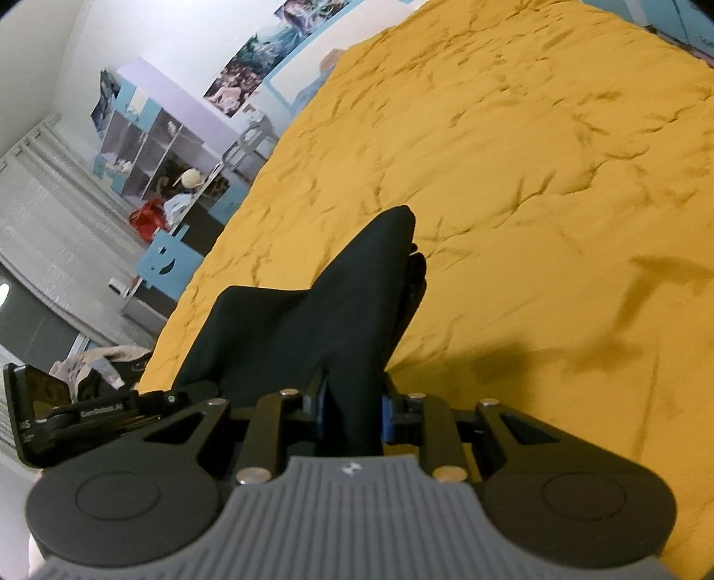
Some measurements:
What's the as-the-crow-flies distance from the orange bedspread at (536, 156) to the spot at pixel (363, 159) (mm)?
approx. 492 millimetres
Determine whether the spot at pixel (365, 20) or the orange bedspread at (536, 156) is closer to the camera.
the orange bedspread at (536, 156)
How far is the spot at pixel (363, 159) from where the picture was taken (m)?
approx. 0.753 metres
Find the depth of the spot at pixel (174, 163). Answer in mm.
approx. 2364 millimetres
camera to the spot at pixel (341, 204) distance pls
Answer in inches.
approx. 26.0 inches
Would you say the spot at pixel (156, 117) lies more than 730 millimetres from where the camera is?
yep
